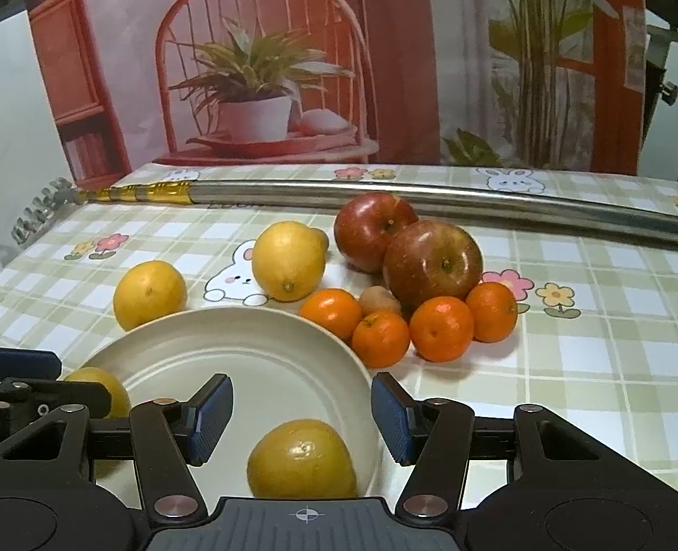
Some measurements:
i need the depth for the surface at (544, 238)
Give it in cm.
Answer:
Approximately 35.4 cm.
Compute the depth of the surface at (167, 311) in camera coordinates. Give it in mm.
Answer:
About 271 mm.
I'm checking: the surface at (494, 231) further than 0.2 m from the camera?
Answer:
yep
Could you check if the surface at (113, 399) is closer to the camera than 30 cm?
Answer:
yep
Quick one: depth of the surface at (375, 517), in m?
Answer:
That's 0.057 m.
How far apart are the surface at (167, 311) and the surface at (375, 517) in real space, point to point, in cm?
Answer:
approx 24.7 cm
